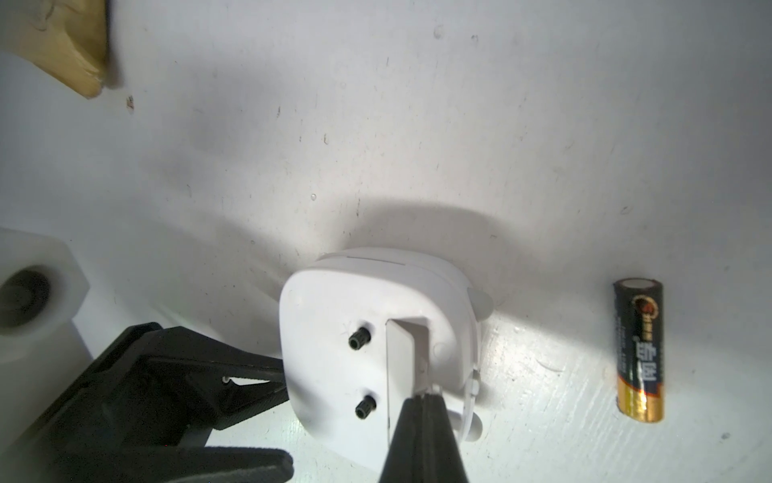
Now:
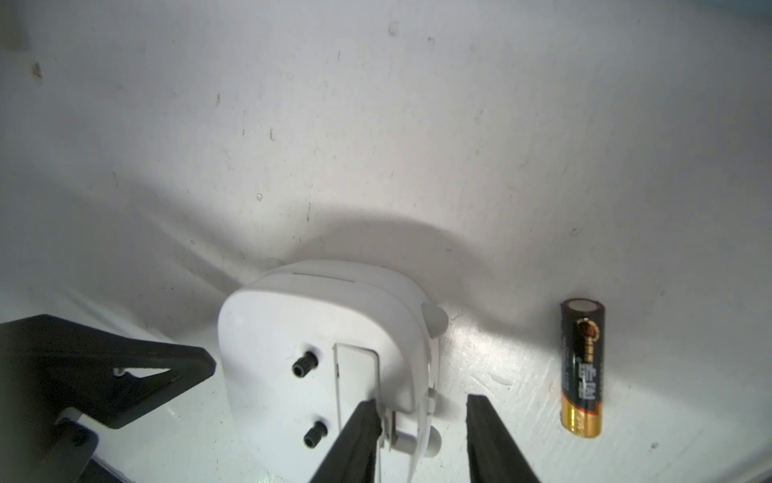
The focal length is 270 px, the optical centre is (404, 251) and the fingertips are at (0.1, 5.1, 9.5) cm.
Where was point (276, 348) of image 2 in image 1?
[333, 324]
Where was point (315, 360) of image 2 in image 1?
[368, 335]
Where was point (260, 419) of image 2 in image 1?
[313, 392]
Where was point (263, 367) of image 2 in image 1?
[320, 342]
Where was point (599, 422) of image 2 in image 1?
[661, 405]
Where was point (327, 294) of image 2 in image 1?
[383, 275]
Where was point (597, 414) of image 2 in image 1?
[659, 397]
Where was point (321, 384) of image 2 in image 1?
[372, 359]
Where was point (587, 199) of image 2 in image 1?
[638, 176]
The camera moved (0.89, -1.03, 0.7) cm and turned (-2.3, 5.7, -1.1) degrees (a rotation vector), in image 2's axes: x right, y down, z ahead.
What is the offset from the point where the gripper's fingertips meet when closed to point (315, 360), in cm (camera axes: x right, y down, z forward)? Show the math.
In image 1: (368, 335)
Lens distortion: small
Corrected for the turn = (368, 335) rotated by (2.3, -5.7, 1.1) degrees = (339, 324)
Disparity in y = 324 - 360 = -36 px
Pixels from centre = 324 - 251 = 73 px
Depth = (focal length × move down - pixels from centre × move ahead) / disparity = (270 × (-1.03) - 73 × 0.7) / (-36) = (-278.1 - 51.1) / (-36) = -329.2 / (-36) = 9.1 cm
Right of the camera ≈ -3.0 cm
Down from the camera ≈ 3.5 cm
From the fingertips = (right, down, depth) - fingertips = (-3.0, 3.5, 9.1) - (0.1, 5.1, 9.5) = (-3.1, -1.6, -0.4) cm
Would the fingertips close on that exact spot? maybe
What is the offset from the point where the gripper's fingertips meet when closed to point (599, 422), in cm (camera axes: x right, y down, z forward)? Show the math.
In image 1: (661, 405)
Lens distortion: small
Corrected for the turn = (661, 405) rotated by (2.3, -5.7, 1.1) degrees = (607, 383)
Disparity in y = 383 - 422 = -39 px
Pixels from centre = 383 - 251 = 132 px
Depth = (focal length × move down - pixels from centre × move ahead) / disparity = (270 × (-1.03) - 132 × 0.7) / (-39) = (-278.1 - 92.4) / (-39) = -370.5 / (-39) = 9.5 cm
Right of the camera ≈ 6.8 cm
Down from the camera ≈ 5.6 cm
From the fingertips = (right, down, depth) - fingertips = (6.8, 5.6, 9.5) - (0.1, 5.1, 9.5) = (6.7, 0.5, 0.0) cm
Would the fingertips close on that exact spot? no
